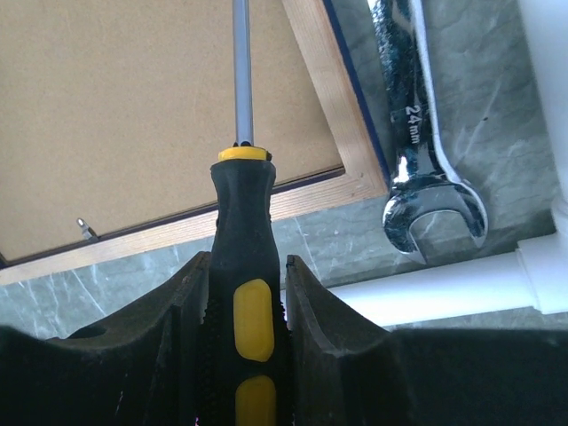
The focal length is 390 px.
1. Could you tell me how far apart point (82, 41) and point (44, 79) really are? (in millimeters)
About 38 mm
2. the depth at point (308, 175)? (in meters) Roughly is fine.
About 0.20 m
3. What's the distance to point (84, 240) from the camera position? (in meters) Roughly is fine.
About 0.27 m
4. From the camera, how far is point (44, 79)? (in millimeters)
About 211 mm
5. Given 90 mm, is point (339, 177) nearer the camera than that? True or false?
False
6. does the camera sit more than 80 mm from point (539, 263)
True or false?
True
